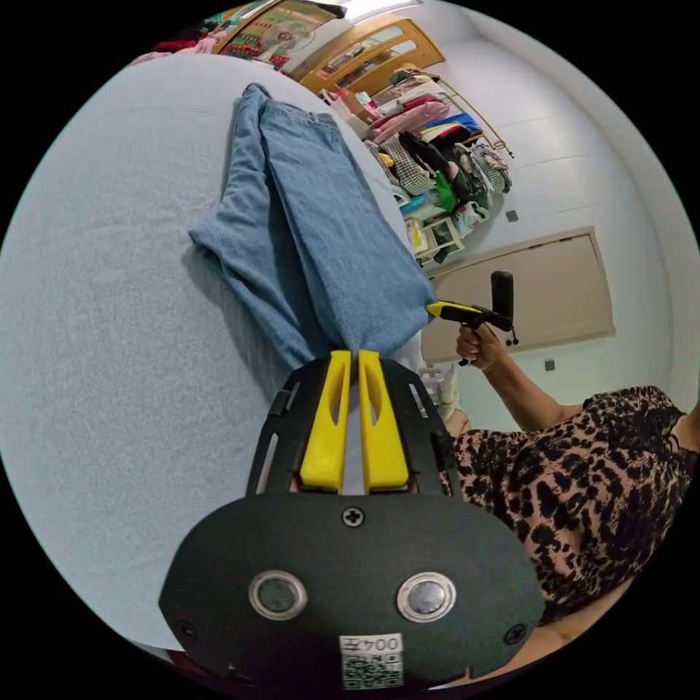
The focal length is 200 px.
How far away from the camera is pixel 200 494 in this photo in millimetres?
126

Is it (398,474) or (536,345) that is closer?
(398,474)

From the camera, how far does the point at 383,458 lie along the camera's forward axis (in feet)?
0.222

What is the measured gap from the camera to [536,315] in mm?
1412

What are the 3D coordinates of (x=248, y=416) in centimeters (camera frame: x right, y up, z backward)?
(-10.0, -5.6, -17.7)

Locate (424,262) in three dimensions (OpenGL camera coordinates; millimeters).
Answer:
(700, 923, -1824)

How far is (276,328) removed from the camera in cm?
18.0

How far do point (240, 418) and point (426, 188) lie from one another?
168.8 cm

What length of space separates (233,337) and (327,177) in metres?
0.309

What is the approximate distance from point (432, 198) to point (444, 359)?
4.991 ft

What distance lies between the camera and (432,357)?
2140mm

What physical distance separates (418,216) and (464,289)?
32.49 inches

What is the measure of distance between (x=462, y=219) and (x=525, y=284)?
0.814 m

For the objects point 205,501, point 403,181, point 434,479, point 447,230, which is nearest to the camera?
point 434,479

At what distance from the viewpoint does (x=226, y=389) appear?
16.5 centimetres

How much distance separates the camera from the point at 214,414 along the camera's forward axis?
15.3 centimetres

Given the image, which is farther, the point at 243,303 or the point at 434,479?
the point at 243,303

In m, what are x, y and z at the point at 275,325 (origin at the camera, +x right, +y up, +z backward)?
(-0.071, 0.029, -0.180)

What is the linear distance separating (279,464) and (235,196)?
24.5 centimetres

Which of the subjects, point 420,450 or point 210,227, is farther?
point 210,227

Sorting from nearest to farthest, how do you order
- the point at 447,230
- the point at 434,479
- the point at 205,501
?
1. the point at 434,479
2. the point at 205,501
3. the point at 447,230

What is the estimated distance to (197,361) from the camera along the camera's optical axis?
149 mm

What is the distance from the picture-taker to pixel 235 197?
156 mm
